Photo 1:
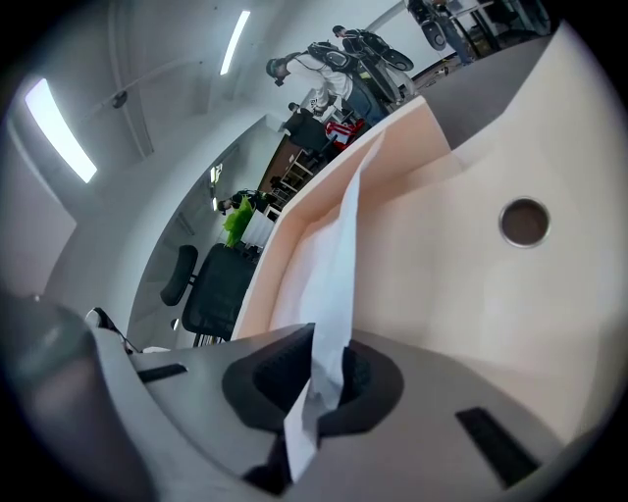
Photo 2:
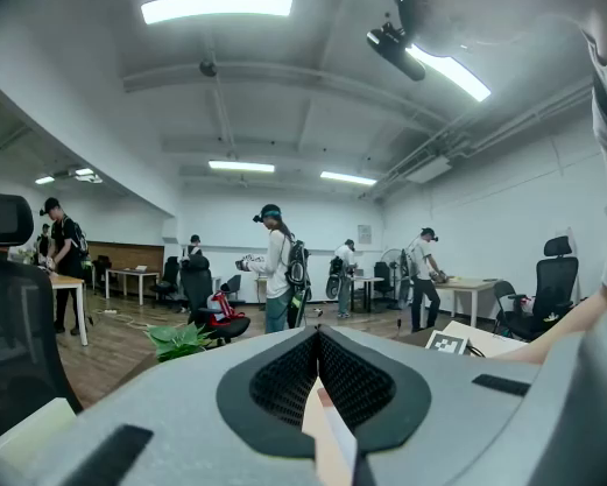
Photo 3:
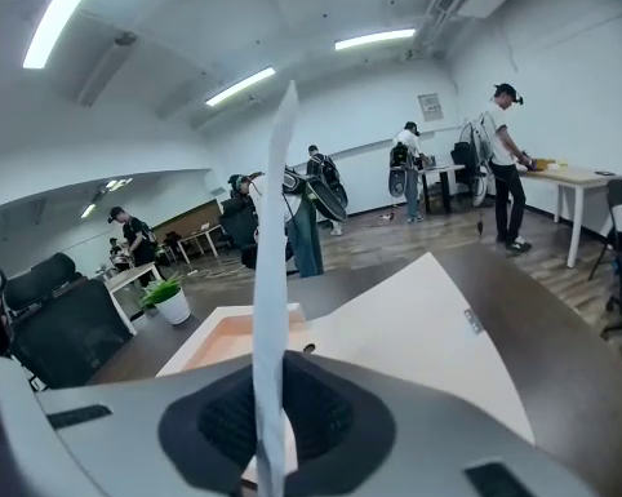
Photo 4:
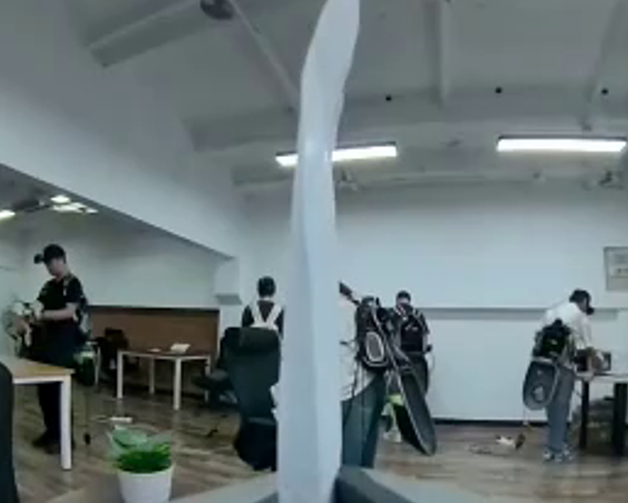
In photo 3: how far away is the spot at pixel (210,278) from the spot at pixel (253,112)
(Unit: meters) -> approximately 3.64 metres
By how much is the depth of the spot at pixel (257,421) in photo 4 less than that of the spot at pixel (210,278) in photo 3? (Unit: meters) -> 1.47 metres
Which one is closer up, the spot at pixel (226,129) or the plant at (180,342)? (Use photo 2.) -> the plant at (180,342)
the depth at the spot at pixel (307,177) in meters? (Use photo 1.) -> approximately 4.75 metres
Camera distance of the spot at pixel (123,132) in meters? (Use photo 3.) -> approximately 2.00 metres
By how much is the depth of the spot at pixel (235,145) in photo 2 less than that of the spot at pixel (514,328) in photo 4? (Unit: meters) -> 0.74 metres
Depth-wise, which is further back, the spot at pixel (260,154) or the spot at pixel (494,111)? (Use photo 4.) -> the spot at pixel (260,154)
